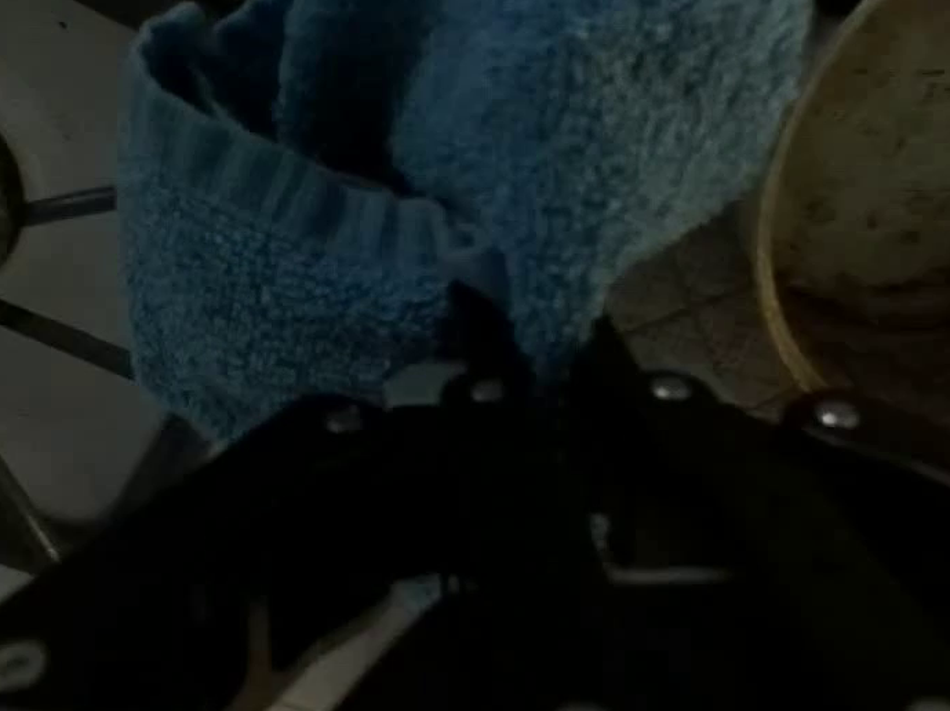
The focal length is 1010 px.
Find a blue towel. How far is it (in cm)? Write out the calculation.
Pixel: (481, 108)
Endpoints: (119, 178), (800, 55)
Apparent span = √((800 - 119)² + (178 - 55)²) = 692 px
Actual span ≈ 10.2 cm
Depth = focal length × actual span / apparent span = 1010 × 10.2 / 692 = 14.9 cm
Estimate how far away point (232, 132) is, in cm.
15.1
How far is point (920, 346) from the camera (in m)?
0.32
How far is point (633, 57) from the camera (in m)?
0.13
